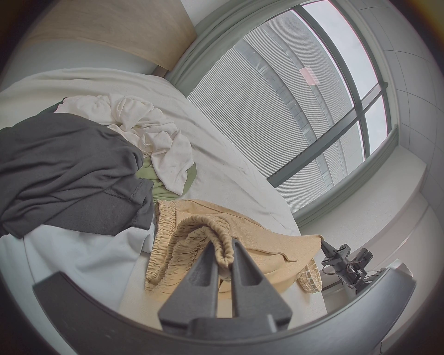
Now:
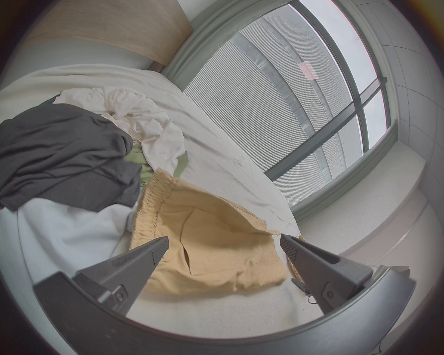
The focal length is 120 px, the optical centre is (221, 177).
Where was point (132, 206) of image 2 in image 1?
[148, 228]
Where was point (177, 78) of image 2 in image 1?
[181, 84]
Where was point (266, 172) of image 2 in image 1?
[268, 178]
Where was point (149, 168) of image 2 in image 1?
[160, 183]
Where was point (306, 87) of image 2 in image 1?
[307, 92]
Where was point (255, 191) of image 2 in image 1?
[260, 200]
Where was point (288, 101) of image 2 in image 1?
[290, 108]
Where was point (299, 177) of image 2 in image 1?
[301, 183]
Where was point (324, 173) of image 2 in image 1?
[325, 177]
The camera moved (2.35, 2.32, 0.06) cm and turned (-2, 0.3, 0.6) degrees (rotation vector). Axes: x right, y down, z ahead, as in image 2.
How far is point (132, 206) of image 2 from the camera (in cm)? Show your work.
Match in image 1: (148, 228)
Lens distortion: too large to triangulate
Estimated depth ≈ 13.2 cm
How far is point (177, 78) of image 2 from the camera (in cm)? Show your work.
Match in image 1: (181, 84)
Lens distortion: too large to triangulate
Estimated depth ≈ 79.9 cm
